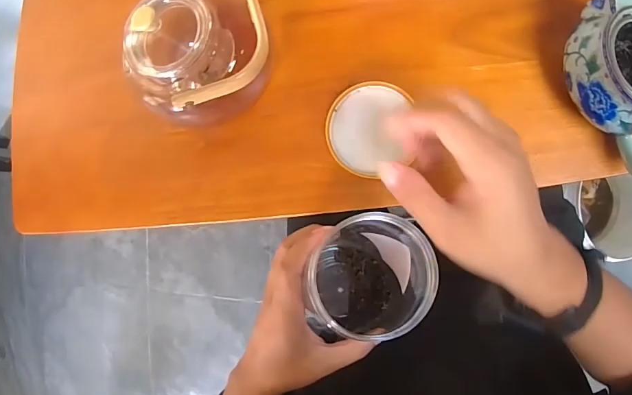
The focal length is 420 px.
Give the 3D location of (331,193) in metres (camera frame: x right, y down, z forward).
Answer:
(0.014, -0.004, 0.374)

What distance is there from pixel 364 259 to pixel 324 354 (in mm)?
106

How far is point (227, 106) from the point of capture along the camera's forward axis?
38.7cm

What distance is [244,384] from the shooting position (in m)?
0.326

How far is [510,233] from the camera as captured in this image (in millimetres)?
225

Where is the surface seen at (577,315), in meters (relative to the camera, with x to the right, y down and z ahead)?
(0.181, 0.085, 0.244)

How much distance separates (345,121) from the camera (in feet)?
1.214

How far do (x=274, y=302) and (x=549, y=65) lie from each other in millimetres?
323

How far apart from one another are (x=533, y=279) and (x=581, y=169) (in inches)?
6.78

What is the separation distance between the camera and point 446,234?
23.1 centimetres

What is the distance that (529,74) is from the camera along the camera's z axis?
345 millimetres

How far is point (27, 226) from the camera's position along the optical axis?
440mm

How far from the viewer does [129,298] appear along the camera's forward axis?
1.216 m

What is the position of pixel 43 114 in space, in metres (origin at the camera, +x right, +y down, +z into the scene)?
(-0.328, -0.096, 0.426)

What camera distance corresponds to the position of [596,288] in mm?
240

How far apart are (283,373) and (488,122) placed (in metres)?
0.237
